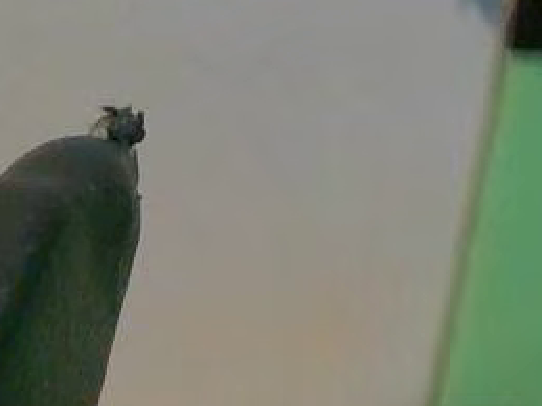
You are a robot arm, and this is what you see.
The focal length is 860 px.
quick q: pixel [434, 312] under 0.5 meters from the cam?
Yes
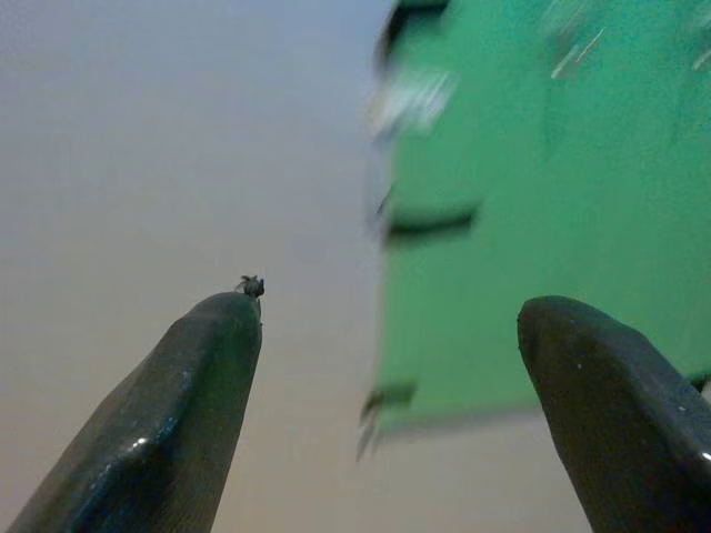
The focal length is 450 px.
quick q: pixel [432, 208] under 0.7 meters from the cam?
Yes
